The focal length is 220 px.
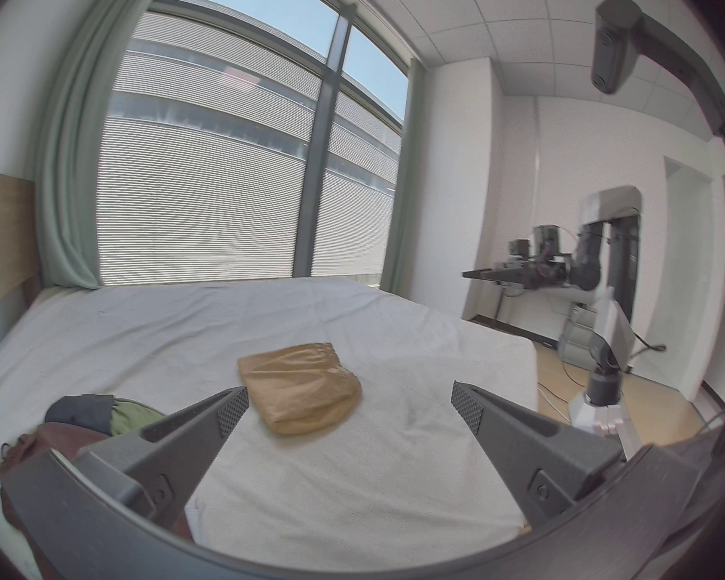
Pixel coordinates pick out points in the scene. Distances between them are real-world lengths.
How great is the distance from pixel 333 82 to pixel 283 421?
203.4 centimetres

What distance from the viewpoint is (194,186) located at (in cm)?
92.7

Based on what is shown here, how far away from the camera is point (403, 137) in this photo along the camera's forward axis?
193.2cm

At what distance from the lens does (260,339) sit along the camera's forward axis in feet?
2.07

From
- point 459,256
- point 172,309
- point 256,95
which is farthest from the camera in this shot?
point 459,256

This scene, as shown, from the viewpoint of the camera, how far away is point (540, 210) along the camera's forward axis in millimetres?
1988

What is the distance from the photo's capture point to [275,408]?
0.35 meters

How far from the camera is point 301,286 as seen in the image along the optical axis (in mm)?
1312

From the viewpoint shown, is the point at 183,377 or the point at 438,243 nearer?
the point at 183,377

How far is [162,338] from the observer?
470mm

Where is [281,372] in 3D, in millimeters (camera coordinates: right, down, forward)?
(-176, 182, 444)

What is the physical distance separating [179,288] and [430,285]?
2.04 meters

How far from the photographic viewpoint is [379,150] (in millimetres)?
1922

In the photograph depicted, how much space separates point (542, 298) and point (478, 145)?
5.815 feet

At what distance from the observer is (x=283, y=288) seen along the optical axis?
3.982 feet

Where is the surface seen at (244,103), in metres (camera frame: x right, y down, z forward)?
(-0.718, -1.160, 0.961)

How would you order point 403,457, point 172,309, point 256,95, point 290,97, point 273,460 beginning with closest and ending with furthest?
point 273,460, point 403,457, point 172,309, point 256,95, point 290,97

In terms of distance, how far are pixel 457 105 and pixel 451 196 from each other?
1.01 metres

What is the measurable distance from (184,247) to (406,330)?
1244 mm

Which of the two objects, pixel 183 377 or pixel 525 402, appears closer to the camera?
pixel 183 377

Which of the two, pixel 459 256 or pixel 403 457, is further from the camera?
pixel 459 256

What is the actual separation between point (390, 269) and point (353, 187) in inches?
34.96

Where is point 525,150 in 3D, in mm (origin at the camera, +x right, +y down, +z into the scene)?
(1957, -1603, 1931)
